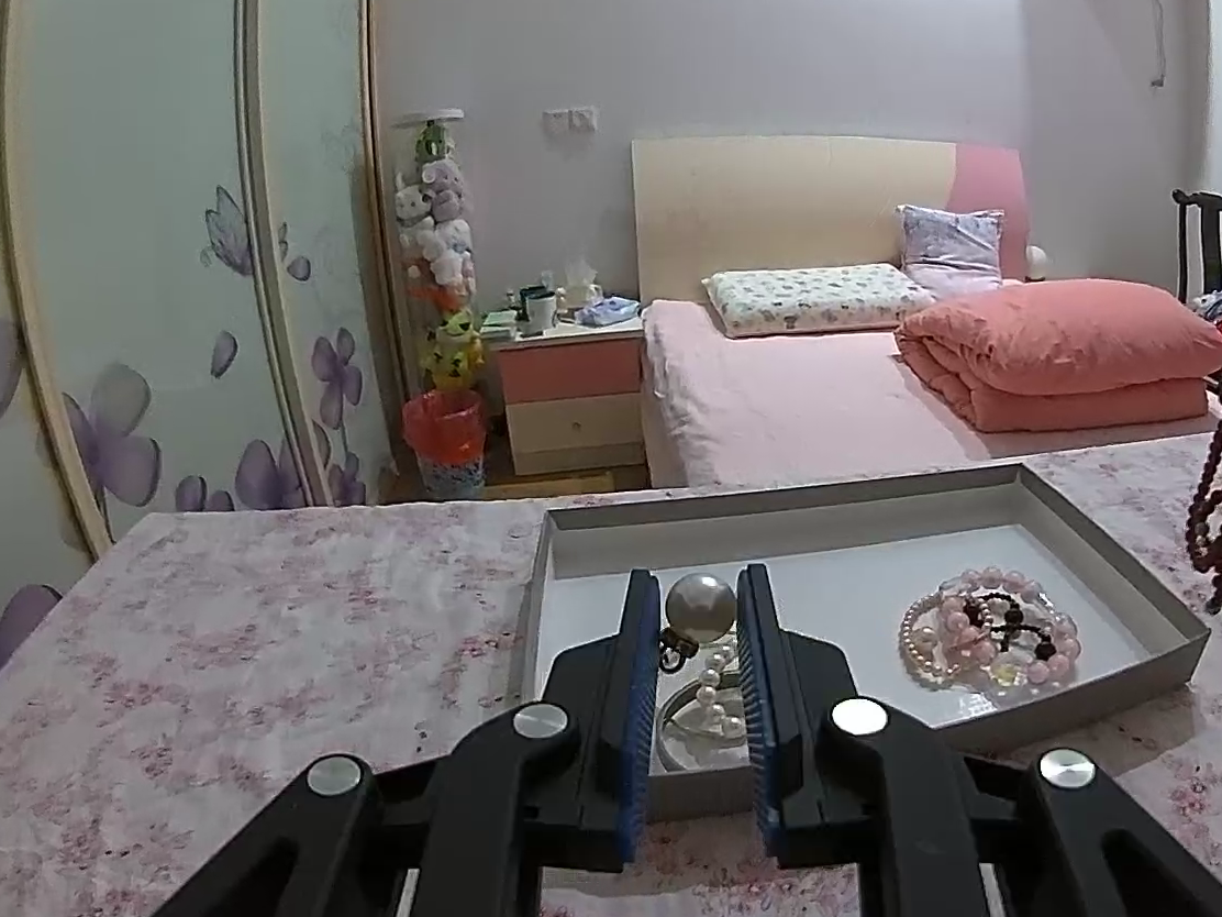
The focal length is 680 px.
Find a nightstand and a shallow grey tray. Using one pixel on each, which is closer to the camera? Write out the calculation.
Nightstand: pixel (568, 382), depth ≈ 205.1 cm
Shallow grey tray: pixel (850, 555), depth ≈ 40.7 cm
Comparison: 40.7 < 205.1
Answer: shallow grey tray
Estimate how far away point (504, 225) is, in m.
2.187
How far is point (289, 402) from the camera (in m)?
1.420
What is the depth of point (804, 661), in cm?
8.9
